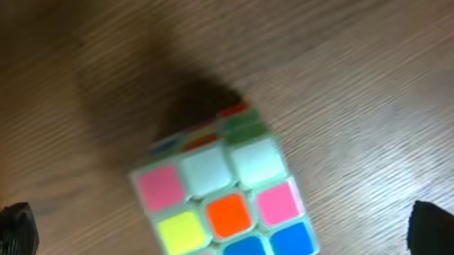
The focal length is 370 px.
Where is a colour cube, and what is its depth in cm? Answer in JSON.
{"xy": [217, 192], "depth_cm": 13.3}
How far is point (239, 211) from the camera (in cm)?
13.3
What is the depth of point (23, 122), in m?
0.19
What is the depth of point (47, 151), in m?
0.19
